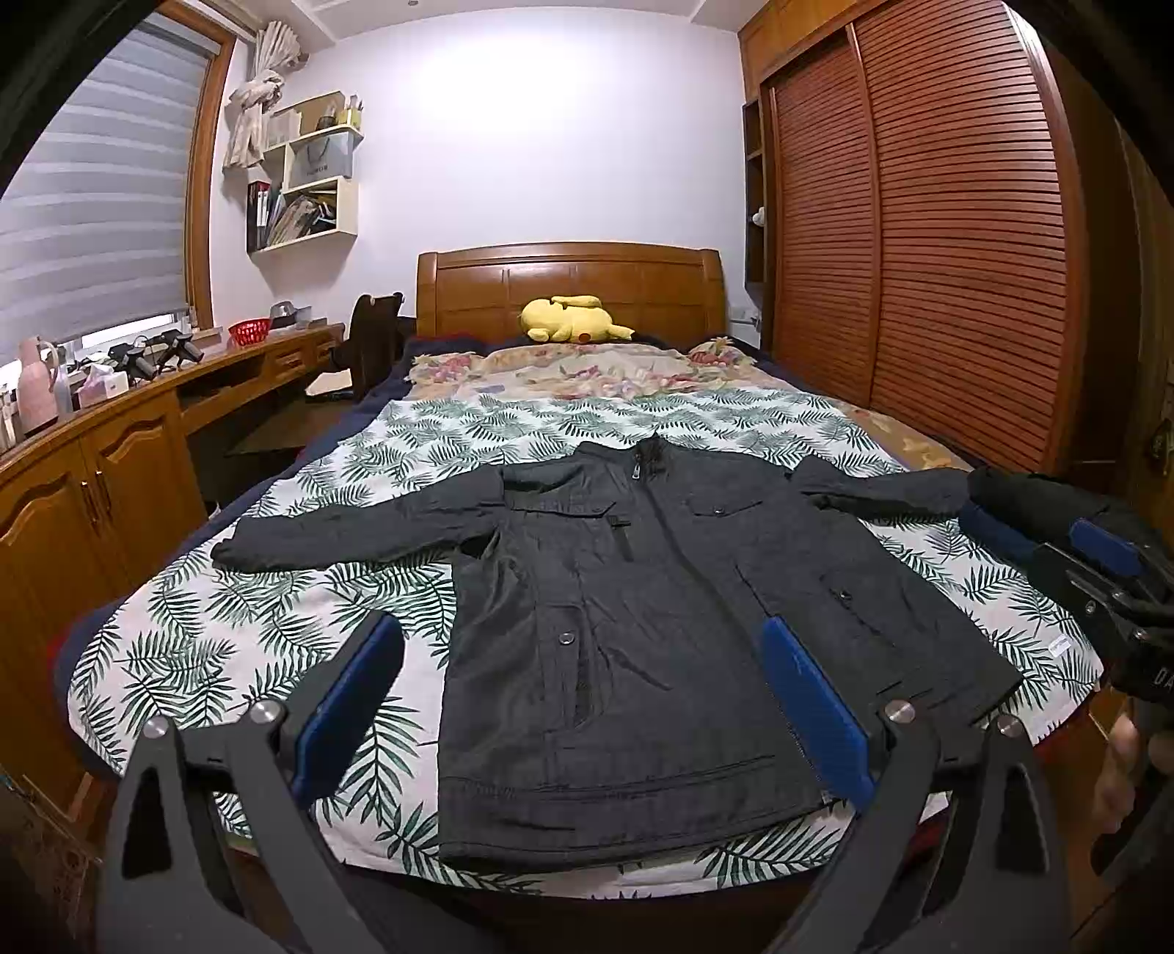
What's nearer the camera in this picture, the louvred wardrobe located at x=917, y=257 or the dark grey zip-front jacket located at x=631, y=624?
The dark grey zip-front jacket.
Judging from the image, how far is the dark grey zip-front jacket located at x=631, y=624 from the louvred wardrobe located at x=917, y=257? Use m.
1.187 m.
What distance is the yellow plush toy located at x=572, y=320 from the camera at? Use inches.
70.3 in.
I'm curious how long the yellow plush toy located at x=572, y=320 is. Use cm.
39.3 cm.
